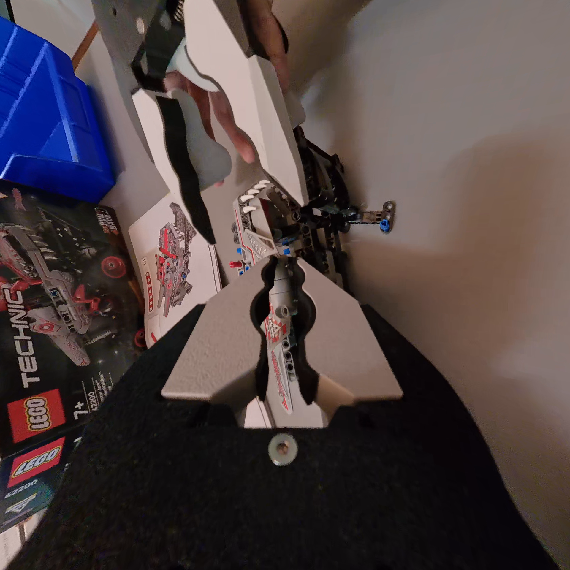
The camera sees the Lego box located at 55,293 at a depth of 23.7 centimeters.
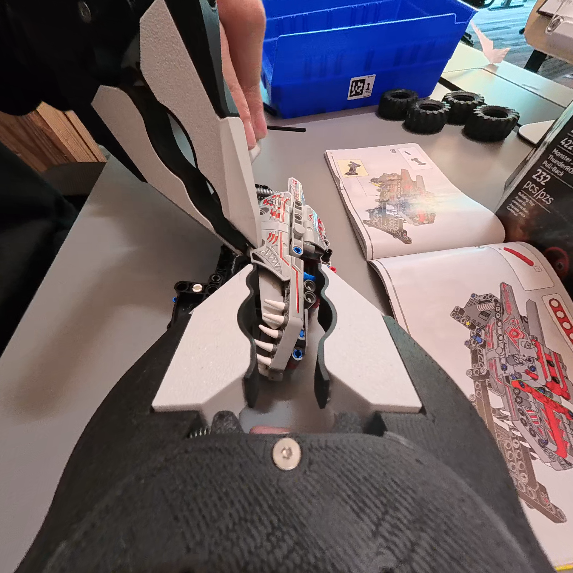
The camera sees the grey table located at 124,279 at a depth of 22.5 centimeters.
